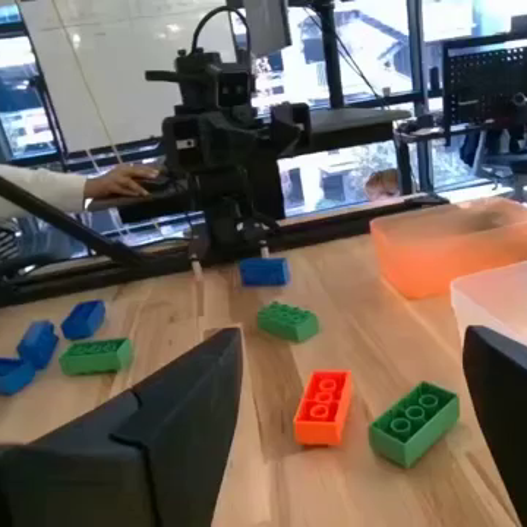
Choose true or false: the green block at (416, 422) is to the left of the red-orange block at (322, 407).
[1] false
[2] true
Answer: 1
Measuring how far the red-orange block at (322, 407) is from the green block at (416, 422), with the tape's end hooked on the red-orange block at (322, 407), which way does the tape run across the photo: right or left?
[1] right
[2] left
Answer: 1
